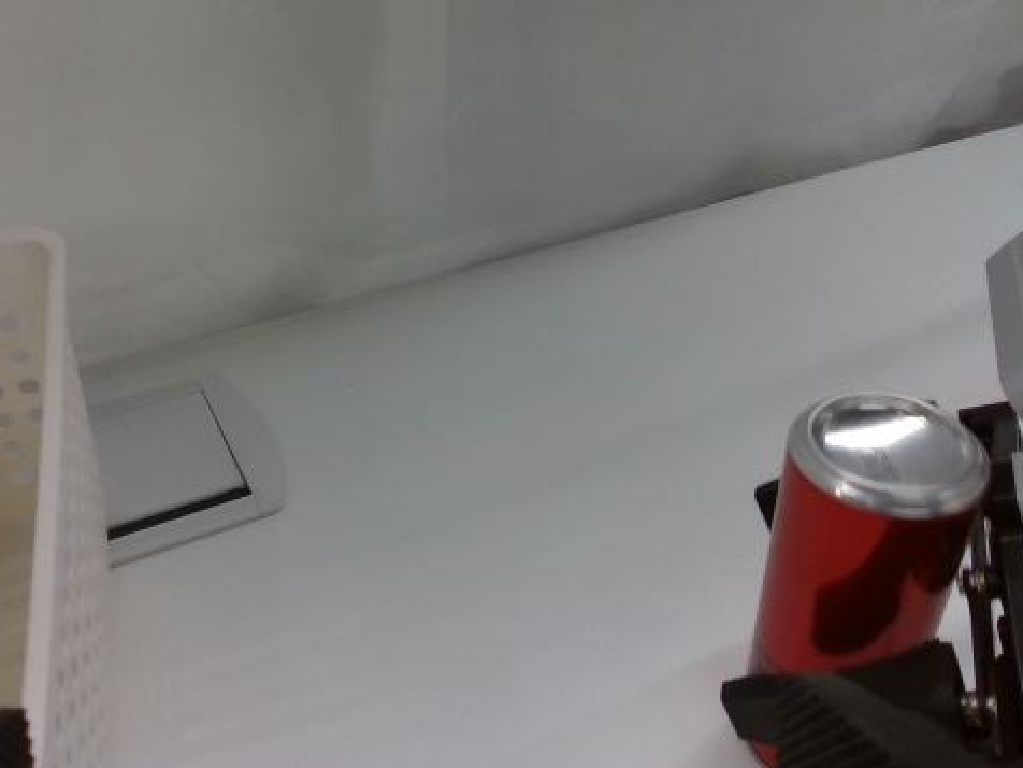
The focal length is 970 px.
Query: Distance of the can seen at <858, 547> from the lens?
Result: It's 27.6 centimeters away.
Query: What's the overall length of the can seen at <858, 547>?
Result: About 8.3 centimeters, I think.
